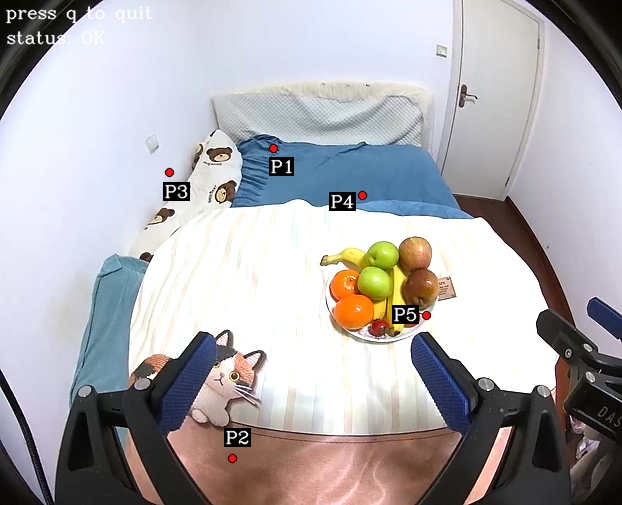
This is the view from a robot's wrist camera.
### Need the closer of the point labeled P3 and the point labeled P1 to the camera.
point labeled P3

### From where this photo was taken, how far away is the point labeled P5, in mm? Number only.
352

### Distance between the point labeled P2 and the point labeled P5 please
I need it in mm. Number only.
371

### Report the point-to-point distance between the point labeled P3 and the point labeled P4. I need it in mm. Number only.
1018

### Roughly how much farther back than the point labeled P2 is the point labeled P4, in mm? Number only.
851

